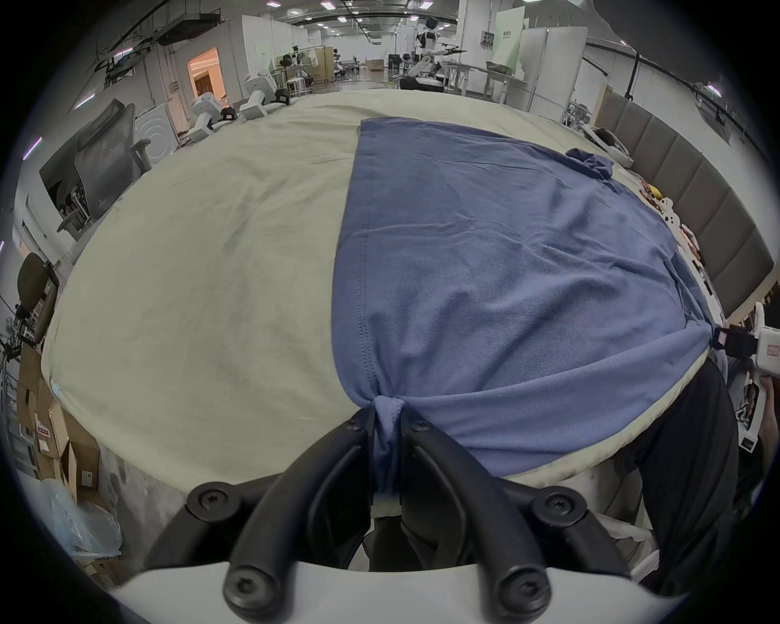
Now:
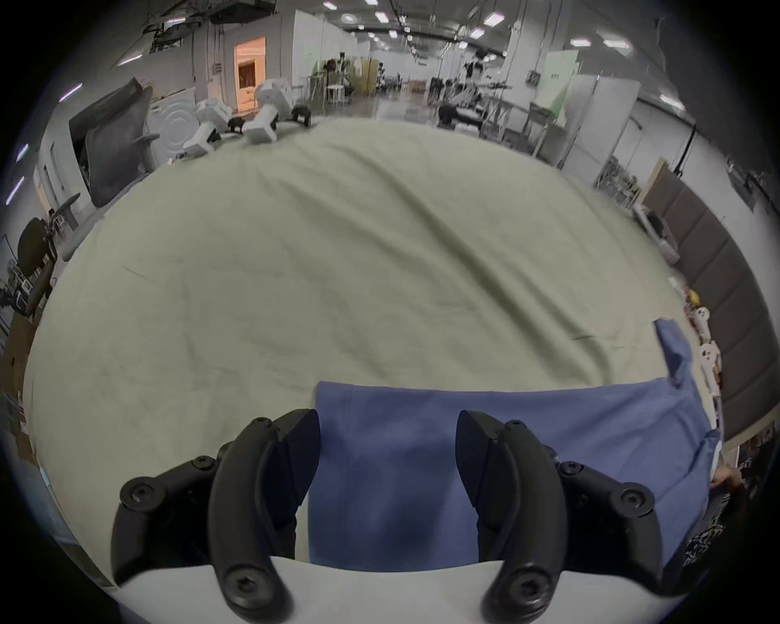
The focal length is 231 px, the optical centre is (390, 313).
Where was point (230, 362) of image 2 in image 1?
[283, 162]
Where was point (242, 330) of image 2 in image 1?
[288, 155]
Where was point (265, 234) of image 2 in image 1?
[289, 136]
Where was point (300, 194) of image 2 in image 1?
[304, 124]
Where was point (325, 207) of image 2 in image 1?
[322, 124]
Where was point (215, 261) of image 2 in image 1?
[261, 149]
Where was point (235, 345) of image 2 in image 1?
[285, 159]
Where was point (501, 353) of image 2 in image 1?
[426, 144]
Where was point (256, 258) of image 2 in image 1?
[288, 142]
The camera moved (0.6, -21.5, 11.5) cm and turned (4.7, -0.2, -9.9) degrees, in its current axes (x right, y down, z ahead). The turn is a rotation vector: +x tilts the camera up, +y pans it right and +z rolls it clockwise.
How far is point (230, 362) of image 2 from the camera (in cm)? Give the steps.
Same point in image 1: (283, 162)
Lens distortion: too large to triangulate
Depth by eye ≈ 12.3 cm
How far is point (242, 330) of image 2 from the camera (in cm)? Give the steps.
Same point in image 1: (288, 155)
Lens distortion: too large to triangulate
Depth by eye ≈ 13.7 cm
